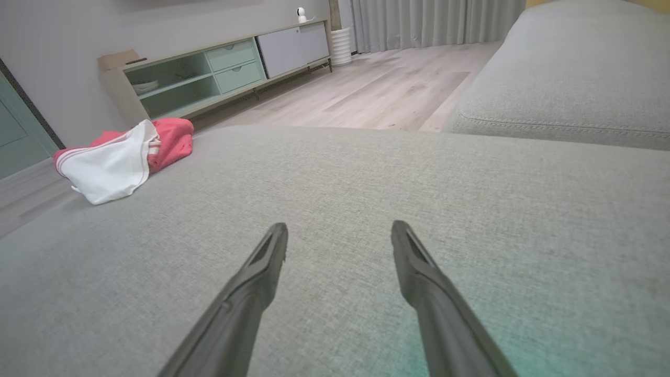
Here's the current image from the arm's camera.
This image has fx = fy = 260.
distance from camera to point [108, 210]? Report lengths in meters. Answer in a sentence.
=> Measured from the camera, point [108, 210] is 0.272 m away.
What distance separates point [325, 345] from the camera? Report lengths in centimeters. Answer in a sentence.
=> Point [325, 345] is at a depth of 11.1 cm.
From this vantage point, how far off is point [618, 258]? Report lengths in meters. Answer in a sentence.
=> In this image, the depth of point [618, 258] is roughly 0.113 m.
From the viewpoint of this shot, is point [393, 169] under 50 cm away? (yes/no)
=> yes
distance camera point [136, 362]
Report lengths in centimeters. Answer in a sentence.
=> Point [136, 362] has a depth from the camera of 12.6 cm.
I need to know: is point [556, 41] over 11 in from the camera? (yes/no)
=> yes
